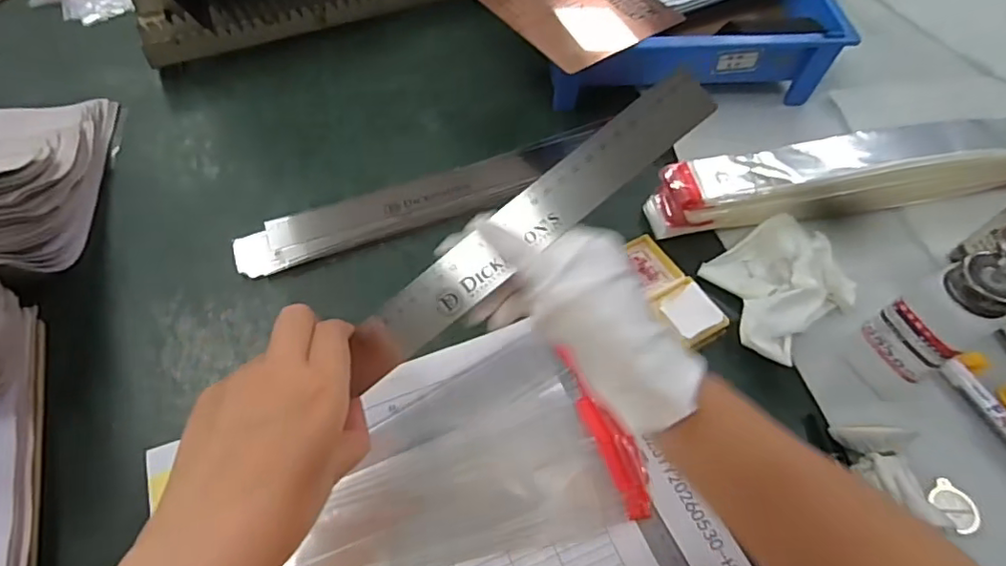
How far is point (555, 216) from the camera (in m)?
0.323
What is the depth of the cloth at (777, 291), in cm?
48.9
